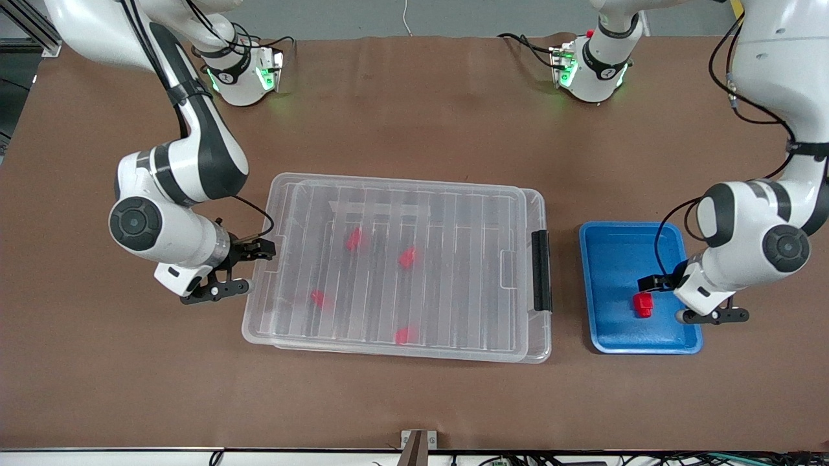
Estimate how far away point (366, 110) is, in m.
1.285
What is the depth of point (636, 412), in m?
0.981
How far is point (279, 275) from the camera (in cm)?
92.1
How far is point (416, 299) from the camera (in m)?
0.898
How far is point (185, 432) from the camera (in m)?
0.983
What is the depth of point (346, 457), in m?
0.968
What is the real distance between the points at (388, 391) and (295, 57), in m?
1.047
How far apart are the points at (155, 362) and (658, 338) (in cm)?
122.5
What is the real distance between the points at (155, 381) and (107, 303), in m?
0.250
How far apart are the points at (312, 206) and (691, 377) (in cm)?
97.1
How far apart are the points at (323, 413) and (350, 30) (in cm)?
217.3
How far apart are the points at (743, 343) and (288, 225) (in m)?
1.113
